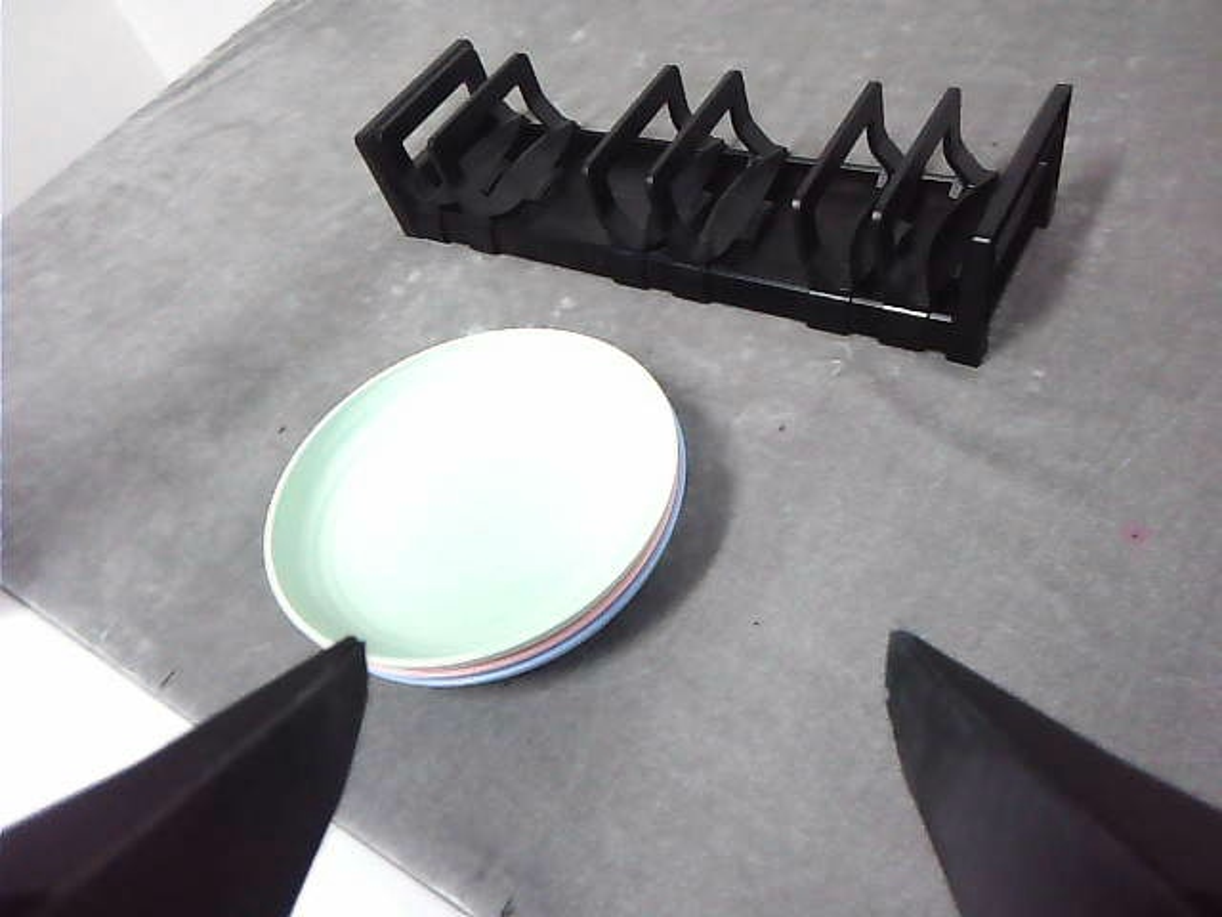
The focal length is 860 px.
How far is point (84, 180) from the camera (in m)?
0.80
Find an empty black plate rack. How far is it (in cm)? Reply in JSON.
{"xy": [736, 191], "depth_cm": 51.1}
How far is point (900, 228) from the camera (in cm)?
47.3
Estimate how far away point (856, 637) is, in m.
0.36
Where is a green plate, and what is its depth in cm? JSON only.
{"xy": [474, 493], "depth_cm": 44.6}
